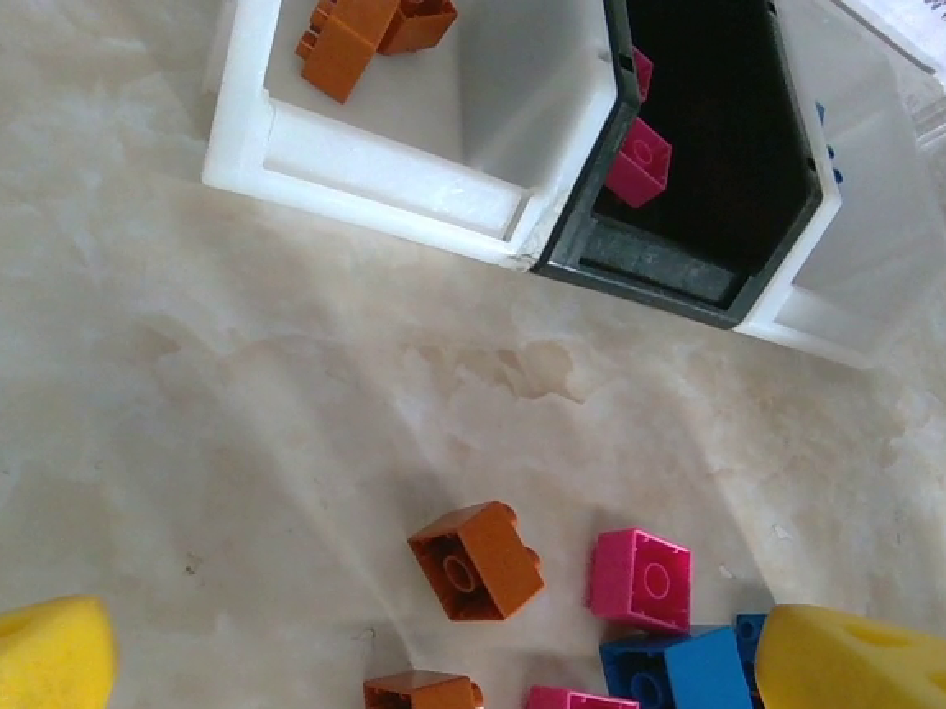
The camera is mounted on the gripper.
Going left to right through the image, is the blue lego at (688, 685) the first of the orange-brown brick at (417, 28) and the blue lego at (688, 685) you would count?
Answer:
no
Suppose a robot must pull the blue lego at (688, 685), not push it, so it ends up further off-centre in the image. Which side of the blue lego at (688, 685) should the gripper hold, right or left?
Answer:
right
